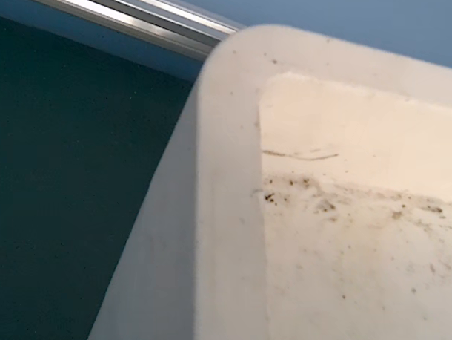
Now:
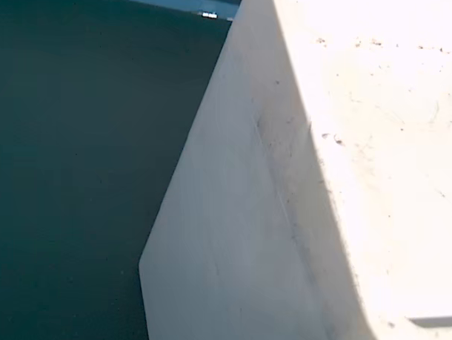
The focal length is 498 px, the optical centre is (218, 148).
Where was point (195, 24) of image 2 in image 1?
hidden
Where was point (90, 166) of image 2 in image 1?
out of view
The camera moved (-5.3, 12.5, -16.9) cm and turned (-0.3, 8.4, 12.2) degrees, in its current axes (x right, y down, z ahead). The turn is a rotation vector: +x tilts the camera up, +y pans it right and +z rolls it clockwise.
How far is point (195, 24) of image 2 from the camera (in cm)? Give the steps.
Same point in image 1: hidden, so can't triangulate
Depth by eye ~ 61.8 cm
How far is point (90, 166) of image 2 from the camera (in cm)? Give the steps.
Same point in image 1: out of view, so can't triangulate
Depth by eye ~ 45.6 cm
